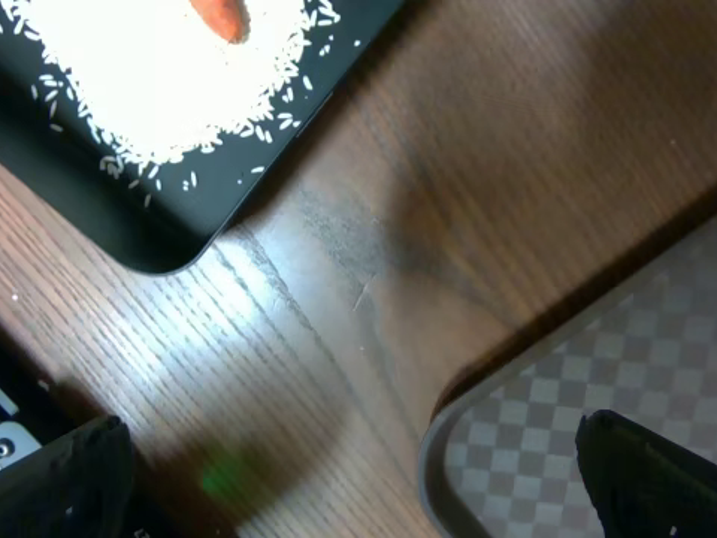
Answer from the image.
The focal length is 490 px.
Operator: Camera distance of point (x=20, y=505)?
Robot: About 0.065 metres
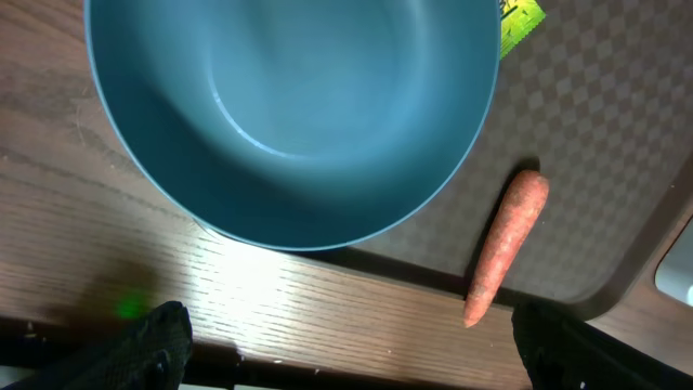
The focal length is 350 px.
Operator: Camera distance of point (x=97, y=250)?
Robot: About 0.237 metres
